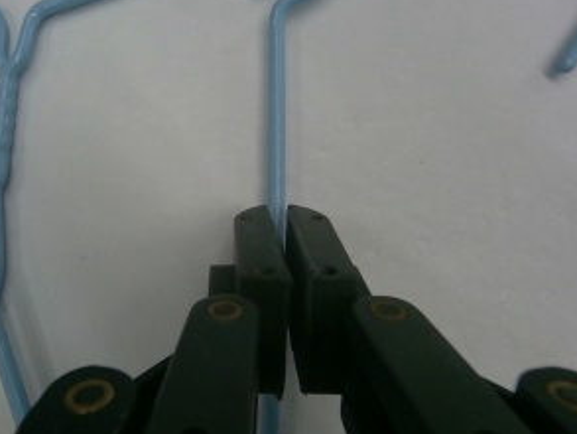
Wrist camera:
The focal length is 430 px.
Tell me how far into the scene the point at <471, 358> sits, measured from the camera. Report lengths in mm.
115 mm or so.
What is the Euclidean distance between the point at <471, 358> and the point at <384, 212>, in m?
0.043 m
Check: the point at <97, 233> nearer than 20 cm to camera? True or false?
True
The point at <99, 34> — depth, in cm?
About 12.1 cm.
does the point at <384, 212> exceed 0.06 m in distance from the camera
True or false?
True
